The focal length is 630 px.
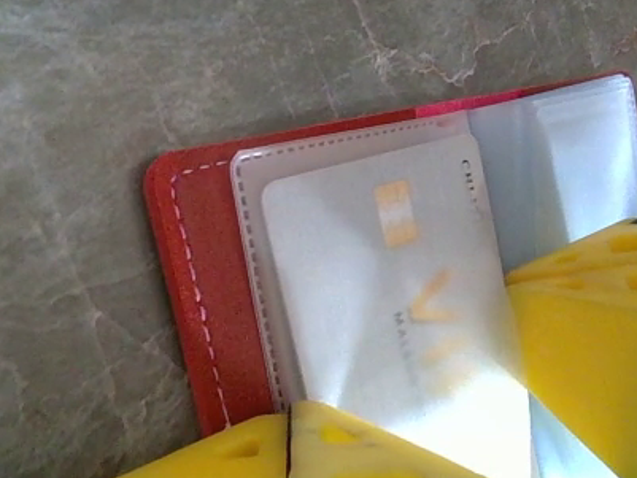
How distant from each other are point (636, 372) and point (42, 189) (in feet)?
0.314

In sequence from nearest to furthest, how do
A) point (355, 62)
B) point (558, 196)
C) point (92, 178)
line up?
point (92, 178)
point (355, 62)
point (558, 196)

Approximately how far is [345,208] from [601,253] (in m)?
0.060

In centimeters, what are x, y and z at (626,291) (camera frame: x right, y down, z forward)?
(5.4, 0.9, 11.2)

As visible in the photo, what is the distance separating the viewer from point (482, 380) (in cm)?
12.1

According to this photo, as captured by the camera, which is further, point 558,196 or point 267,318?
point 558,196

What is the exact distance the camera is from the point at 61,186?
79mm

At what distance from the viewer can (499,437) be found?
0.402 feet

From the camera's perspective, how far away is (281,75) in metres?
0.105

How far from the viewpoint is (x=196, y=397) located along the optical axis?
0.292ft

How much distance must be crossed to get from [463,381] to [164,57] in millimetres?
77

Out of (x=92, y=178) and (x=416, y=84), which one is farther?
(x=416, y=84)

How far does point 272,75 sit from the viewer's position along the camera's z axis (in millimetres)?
104

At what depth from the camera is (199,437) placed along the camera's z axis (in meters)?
0.091

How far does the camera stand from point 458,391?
11.7 centimetres

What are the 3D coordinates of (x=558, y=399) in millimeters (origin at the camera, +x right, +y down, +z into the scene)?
(45, 30, 121)

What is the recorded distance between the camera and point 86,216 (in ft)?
0.266

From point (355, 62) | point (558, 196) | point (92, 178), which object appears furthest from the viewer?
point (558, 196)

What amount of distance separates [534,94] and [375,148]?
69mm

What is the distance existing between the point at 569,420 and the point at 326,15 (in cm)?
8.7

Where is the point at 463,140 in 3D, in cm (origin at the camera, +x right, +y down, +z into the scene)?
(2.9, -2.0, 12.5)

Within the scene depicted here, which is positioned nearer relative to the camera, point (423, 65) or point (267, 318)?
point (267, 318)
